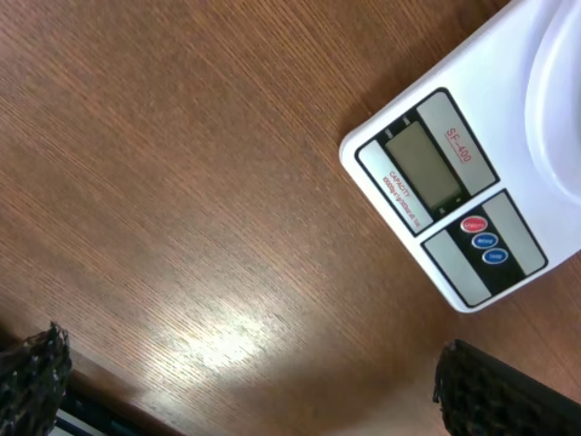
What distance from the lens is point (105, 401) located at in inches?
10.21

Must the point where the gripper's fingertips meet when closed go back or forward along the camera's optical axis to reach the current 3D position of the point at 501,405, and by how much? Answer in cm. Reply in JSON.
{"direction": "back", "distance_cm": 1.7}

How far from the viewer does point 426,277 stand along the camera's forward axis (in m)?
0.272

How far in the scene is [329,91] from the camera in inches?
8.40

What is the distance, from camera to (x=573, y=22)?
187mm

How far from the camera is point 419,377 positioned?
0.305m

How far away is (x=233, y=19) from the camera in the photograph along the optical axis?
191 mm

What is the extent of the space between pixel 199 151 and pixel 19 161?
9.3 centimetres

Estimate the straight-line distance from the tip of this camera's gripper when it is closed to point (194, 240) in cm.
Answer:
14.4

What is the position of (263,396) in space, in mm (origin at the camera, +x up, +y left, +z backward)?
(-130, 20, -284)

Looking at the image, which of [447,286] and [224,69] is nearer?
[224,69]

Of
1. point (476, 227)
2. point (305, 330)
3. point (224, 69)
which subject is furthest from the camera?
point (305, 330)

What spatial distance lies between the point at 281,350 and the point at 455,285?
0.122m

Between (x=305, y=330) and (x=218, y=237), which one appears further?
(x=305, y=330)

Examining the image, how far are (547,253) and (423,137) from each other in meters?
0.119

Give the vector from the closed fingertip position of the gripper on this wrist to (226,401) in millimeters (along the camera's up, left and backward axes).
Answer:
(-98, 37, -184)

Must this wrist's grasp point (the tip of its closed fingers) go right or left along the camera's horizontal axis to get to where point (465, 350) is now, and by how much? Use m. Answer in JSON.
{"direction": "right", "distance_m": 0.048}

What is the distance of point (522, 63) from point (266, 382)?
0.807 feet

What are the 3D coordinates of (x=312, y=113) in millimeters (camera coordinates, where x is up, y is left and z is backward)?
(57, -12, -215)

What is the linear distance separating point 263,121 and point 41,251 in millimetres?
145

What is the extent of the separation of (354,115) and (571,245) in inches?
6.34

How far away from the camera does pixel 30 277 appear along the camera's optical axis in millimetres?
217

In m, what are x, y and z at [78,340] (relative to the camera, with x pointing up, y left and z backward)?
(-0.078, 0.135, -0.238)

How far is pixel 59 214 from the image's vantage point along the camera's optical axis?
0.681 feet

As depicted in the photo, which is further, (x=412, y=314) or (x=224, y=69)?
(x=412, y=314)

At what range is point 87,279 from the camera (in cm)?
22.4

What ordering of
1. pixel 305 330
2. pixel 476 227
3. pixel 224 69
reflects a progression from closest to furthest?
1. pixel 224 69
2. pixel 476 227
3. pixel 305 330
